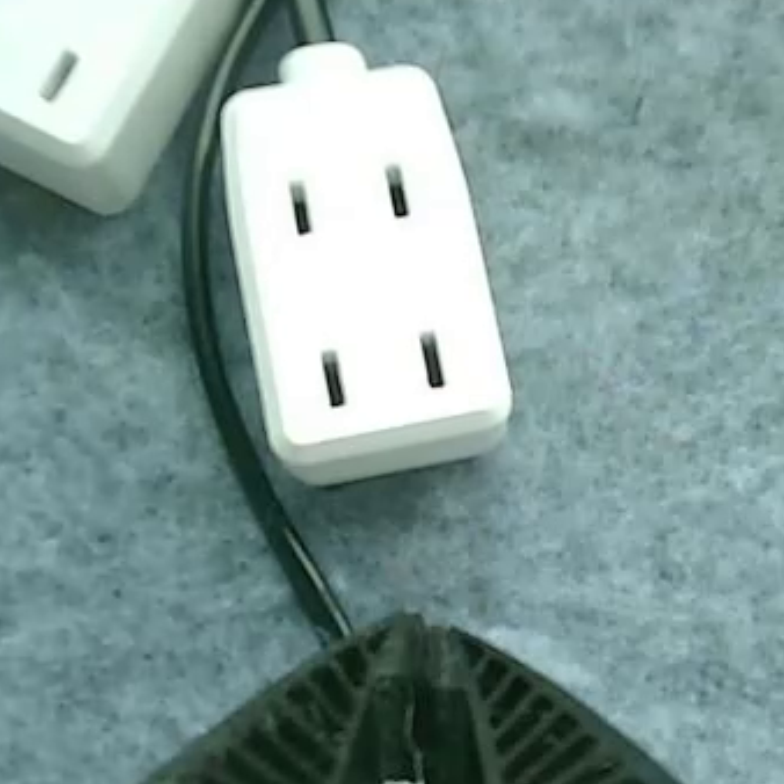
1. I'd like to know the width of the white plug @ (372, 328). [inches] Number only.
1.2
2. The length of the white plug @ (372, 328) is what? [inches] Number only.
2.3
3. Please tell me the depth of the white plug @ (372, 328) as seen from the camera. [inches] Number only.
4.9
